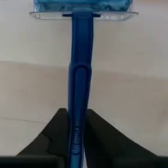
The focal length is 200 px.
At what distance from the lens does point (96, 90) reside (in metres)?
0.135

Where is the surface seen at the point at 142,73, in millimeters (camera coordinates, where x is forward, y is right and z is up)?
(132, 37, 7)

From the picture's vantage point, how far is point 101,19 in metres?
0.119

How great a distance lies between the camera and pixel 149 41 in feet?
0.412

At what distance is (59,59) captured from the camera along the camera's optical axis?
0.127 m

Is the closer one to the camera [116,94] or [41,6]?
[41,6]

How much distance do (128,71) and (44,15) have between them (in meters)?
0.066

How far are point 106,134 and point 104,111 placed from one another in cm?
6.4

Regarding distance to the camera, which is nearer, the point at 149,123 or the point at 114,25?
the point at 114,25

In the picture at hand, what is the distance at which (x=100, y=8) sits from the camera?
8.8 cm

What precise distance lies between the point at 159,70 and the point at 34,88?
0.271ft

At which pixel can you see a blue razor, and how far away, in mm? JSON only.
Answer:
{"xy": [80, 58], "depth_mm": 89}

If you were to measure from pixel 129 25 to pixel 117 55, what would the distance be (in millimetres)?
20

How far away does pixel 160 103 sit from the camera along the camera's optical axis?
0.458 ft

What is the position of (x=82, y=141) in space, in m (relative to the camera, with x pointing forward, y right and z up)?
(0.093, -0.001, -0.027)

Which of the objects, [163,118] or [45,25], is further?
[163,118]

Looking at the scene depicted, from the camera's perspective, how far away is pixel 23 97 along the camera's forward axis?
135 millimetres

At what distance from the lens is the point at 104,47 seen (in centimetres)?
12.6
